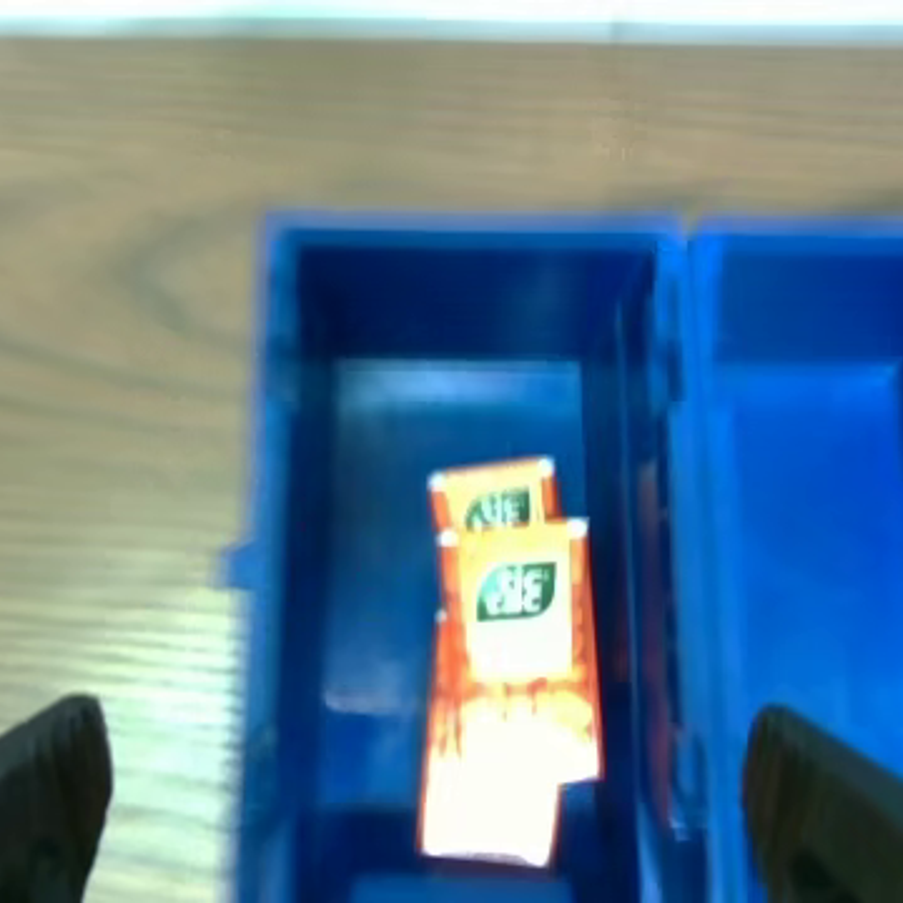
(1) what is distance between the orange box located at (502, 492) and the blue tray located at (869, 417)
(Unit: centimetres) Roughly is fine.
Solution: Around 13 centimetres.
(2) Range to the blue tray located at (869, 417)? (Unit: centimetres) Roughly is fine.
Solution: About 26 centimetres.
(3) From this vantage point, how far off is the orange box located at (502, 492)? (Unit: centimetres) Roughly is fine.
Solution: It's roughly 23 centimetres from the lens.
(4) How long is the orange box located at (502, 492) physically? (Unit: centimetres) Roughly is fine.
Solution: It measures roughly 4 centimetres.
